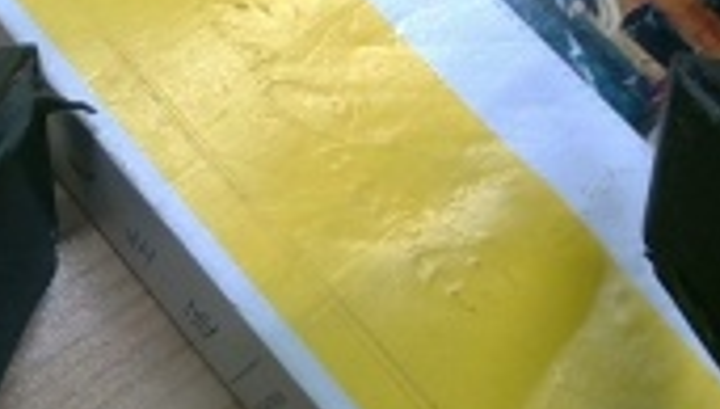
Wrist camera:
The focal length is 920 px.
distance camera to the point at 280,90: 10.8 cm
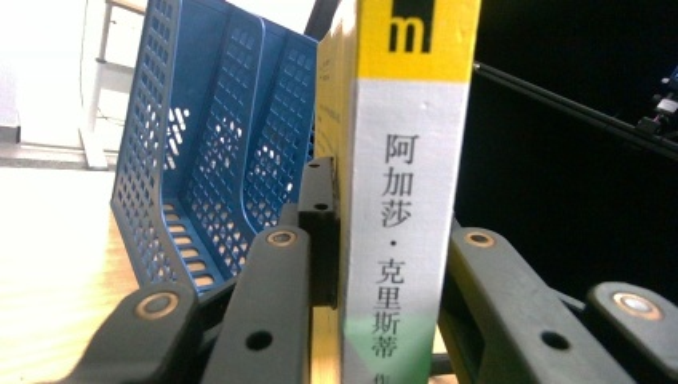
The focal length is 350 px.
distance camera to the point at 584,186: 112.6 cm
